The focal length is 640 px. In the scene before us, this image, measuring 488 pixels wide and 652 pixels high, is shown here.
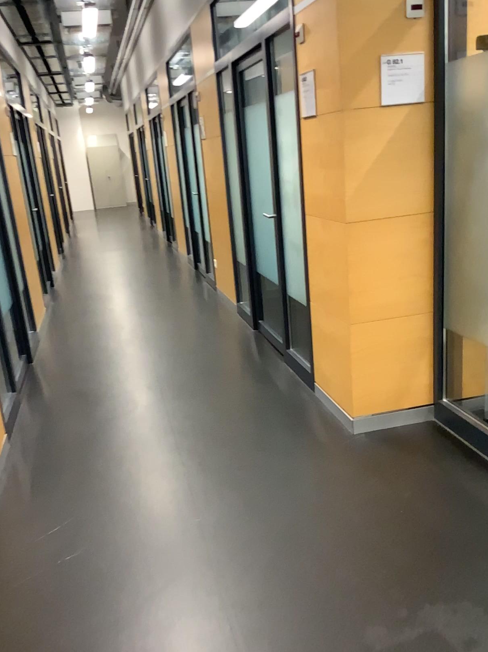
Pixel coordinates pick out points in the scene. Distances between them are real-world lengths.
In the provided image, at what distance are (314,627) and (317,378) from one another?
69.3 inches

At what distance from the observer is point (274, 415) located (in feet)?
12.0

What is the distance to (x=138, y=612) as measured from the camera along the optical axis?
214 centimetres

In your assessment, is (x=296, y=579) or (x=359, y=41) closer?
(x=296, y=579)

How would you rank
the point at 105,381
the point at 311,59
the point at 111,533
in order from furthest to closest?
the point at 105,381 > the point at 311,59 > the point at 111,533

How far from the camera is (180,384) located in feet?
13.8

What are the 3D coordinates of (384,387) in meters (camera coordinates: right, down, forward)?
(0.72, 0.32, 3.32)

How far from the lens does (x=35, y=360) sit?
4.94 metres

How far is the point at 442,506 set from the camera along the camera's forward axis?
2625 millimetres

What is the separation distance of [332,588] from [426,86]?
2.18 m

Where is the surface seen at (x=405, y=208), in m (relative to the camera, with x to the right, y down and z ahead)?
(0.77, -0.56, 3.09)

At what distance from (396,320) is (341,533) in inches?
46.7

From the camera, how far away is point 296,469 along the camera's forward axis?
3.01 metres

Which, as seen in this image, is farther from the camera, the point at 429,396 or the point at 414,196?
the point at 429,396

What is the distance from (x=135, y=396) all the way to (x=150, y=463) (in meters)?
0.93

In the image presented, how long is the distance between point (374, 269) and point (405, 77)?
0.87 metres

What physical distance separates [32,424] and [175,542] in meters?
1.62

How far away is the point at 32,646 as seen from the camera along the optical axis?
79.5 inches

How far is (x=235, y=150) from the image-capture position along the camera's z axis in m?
4.98

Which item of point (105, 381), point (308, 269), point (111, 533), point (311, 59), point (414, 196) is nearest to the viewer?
point (111, 533)

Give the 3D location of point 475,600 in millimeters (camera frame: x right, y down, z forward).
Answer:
(747, 885, 2073)

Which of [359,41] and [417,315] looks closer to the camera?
[359,41]

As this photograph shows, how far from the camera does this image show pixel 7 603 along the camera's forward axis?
2231 mm
